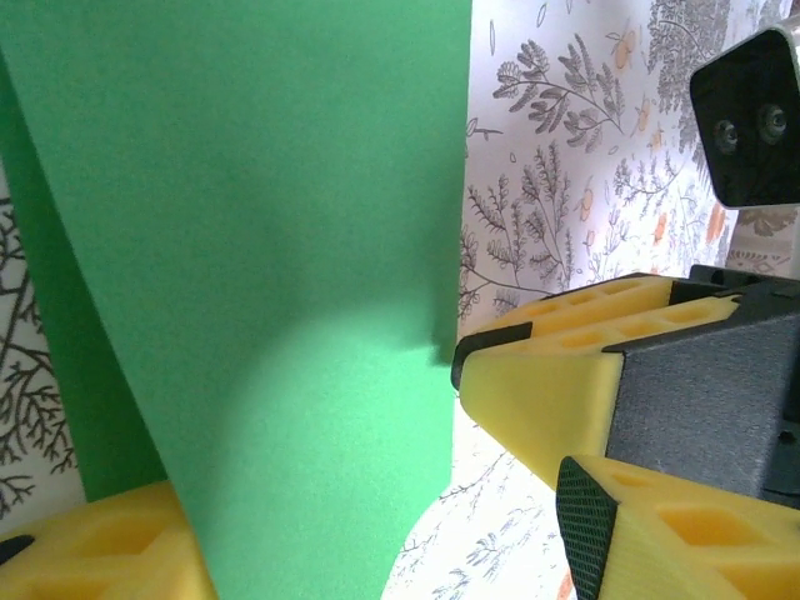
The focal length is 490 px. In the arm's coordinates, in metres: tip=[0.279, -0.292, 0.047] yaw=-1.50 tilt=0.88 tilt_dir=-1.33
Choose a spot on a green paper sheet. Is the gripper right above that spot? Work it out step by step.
Green paper sheet: pixel (251, 159)
Where the gripper would land: (318, 428)
Gap right in the picture ≈ -0.010 m
Gap up in the picture ≈ 0.059 m
Picture right, in the arm's axes = (cos(yaw), sin(yaw)) = (cos(-1.50), sin(-1.50)) = (0.071, -0.997)
Picture up, in the arm's axes = (-sin(yaw), cos(yaw)) = (0.997, 0.071)
Move = gap right · picture right + gap up · picture up = -0.010 · (0.071, -0.997) + 0.059 · (0.997, 0.071) = (0.058, 0.014) m
Target = tip + move = (0.279, -0.292) + (0.058, 0.014) = (0.337, -0.278) m
Distance to move = √(0.058² + 0.014²) = 0.060 m
Lined up (within 0.02 m)? 0.060 ≥ 0.02, so no
